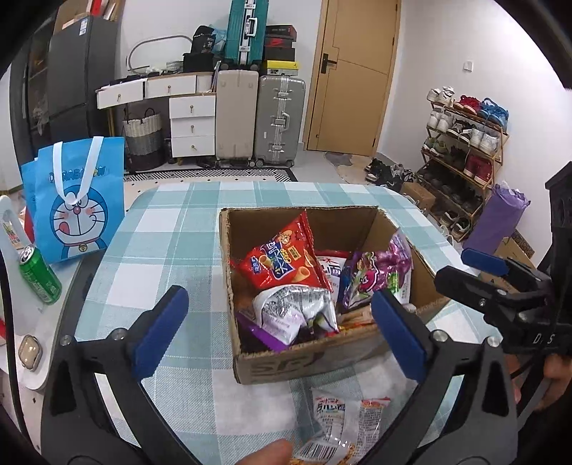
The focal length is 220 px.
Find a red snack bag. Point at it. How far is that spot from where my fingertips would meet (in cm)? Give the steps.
Where the fingertips would meet: pixel (279, 281), depth ≈ 13.1 cm
Red snack bag: pixel (282, 261), depth ≈ 23.5 cm
Forward = object depth - fingertip depth = 23.5 - 13.1 = 10.4 cm
Right of the fingertips ≈ 0.3 cm
Down from the fingertips ≈ 0.5 cm
Total distance = √(forward² + right² + down²) = √(10.4² + 0.3² + 0.5²) = 10.4 cm
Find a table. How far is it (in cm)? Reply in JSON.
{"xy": [171, 228], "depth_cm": 42.4}
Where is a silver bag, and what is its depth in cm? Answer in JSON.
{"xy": [292, 311], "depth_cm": 17.5}
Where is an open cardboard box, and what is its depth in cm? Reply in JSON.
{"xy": [311, 361], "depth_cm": 16.8}
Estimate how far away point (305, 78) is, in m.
2.089
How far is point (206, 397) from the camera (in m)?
0.188
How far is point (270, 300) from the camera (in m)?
0.188
